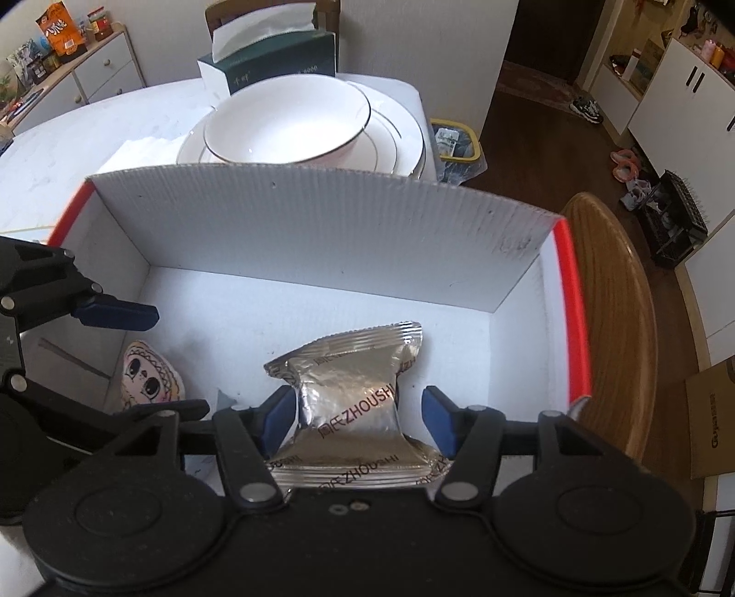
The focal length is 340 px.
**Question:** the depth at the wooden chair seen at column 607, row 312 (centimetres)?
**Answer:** Around 24.6 centimetres

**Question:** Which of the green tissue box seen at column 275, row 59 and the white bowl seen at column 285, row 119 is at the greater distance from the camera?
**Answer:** The green tissue box

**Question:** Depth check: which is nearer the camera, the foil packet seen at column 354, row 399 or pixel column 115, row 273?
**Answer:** The foil packet seen at column 354, row 399

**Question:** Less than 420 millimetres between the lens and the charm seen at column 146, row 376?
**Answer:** Yep

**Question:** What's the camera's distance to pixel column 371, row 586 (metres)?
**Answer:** Around 0.035 metres

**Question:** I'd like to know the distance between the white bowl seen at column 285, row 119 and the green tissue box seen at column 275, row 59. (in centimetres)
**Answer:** Around 14.7 centimetres

